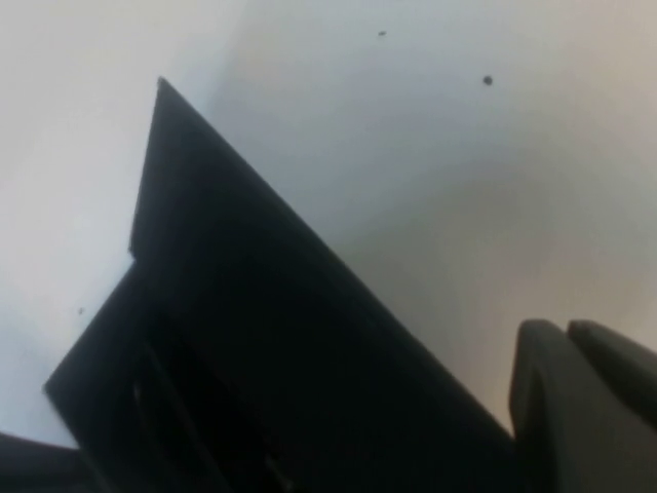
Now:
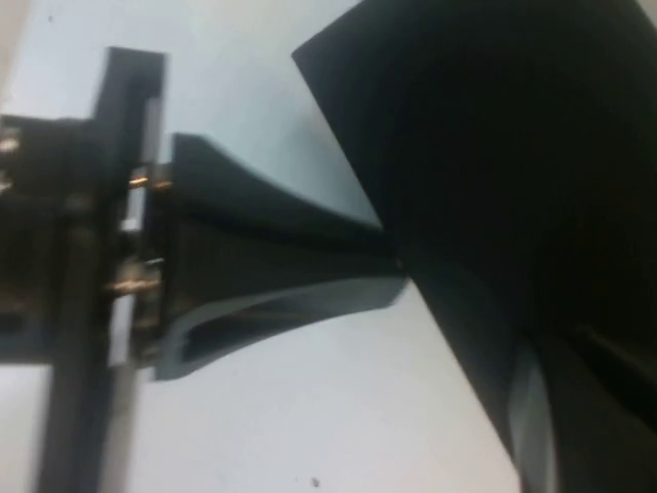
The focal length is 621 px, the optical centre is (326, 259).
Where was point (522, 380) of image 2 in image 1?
on the gripper
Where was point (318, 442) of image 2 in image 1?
out of view
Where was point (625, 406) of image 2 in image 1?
on the gripper
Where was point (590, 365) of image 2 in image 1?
on the gripper
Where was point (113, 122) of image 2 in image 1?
moved
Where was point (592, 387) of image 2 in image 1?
on the gripper
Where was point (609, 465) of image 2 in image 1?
on the gripper
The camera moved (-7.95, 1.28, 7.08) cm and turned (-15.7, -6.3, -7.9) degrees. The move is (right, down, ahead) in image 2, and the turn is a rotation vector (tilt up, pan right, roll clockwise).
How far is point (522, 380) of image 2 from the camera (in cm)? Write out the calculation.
In image 1: it moves with the camera, so can't triangulate
Estimated depth ≈ 11.5 cm
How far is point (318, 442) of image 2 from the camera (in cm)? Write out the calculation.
In image 1: out of view, so can't triangulate
Estimated depth ≈ 23.2 cm
